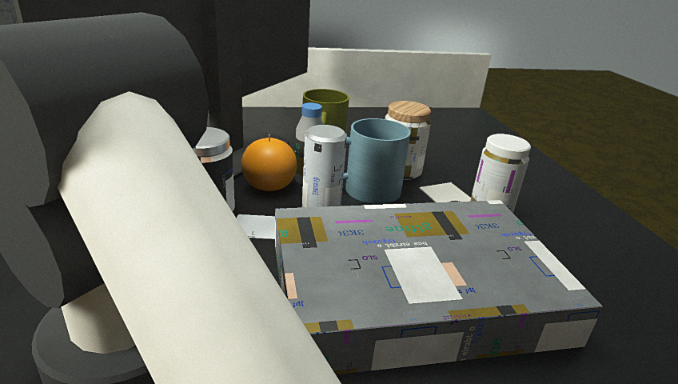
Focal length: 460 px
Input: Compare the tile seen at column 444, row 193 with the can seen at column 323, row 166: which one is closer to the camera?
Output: The can.
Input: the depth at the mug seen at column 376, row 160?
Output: 66.6 cm.
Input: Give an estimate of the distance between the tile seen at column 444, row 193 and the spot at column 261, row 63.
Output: 40.3 cm.
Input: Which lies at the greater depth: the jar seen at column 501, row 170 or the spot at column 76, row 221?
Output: The jar seen at column 501, row 170.
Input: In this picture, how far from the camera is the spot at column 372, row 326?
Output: 40.4 cm.
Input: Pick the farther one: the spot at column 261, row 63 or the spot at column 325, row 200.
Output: The spot at column 261, row 63.
